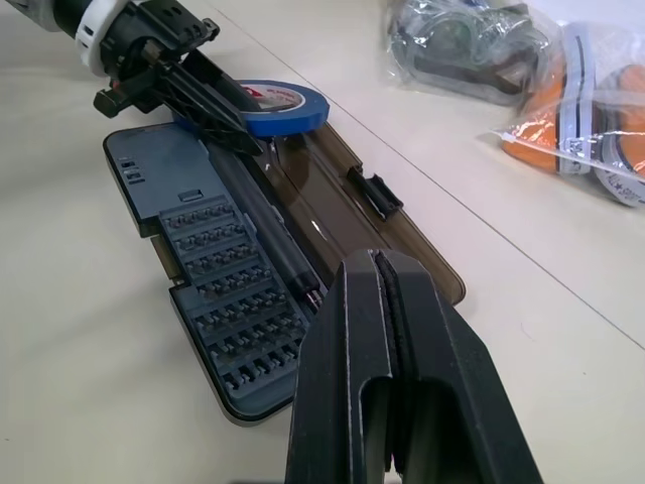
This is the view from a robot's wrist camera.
depth of the spot at (392, 133)
In m, please. A rough figure will do.
0.39 metres
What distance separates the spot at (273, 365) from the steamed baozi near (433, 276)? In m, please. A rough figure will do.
I can't find the steamed baozi in this picture.
Locate the open screwdriver bit case with one point.
(231, 323)
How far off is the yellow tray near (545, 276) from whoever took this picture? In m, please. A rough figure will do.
I can't spot any yellow tray.
